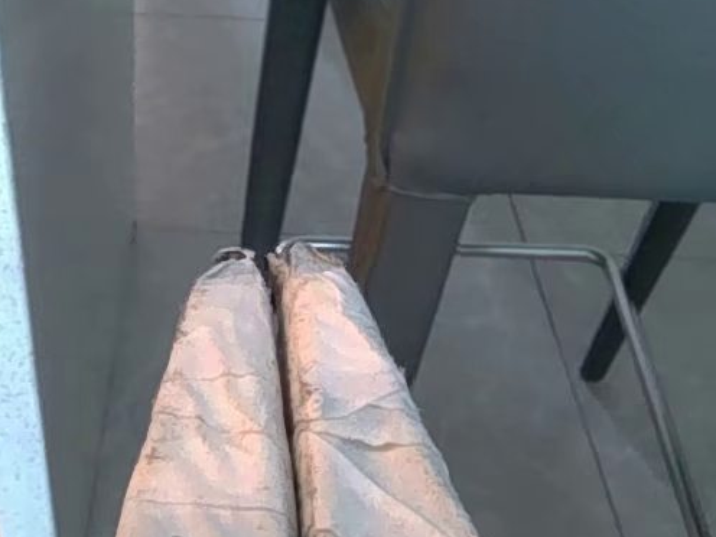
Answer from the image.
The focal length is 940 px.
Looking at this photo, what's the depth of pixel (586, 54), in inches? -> 13.2 in
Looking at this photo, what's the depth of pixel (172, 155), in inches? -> 50.3 in
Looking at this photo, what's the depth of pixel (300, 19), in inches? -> 28.5 in
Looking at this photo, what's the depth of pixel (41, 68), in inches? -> 18.2 in
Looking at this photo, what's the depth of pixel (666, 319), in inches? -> 45.9 in
